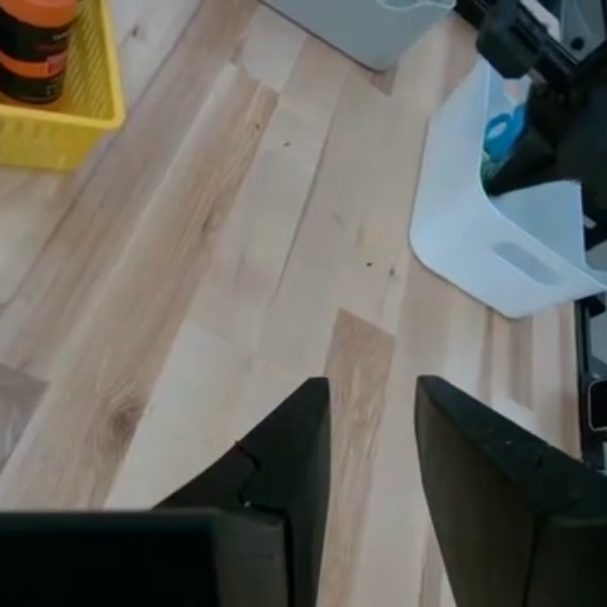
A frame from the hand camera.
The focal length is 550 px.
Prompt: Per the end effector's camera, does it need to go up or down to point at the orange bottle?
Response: up

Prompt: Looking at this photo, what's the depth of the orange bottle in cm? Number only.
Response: 25.0

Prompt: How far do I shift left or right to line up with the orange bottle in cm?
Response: left: 15.0

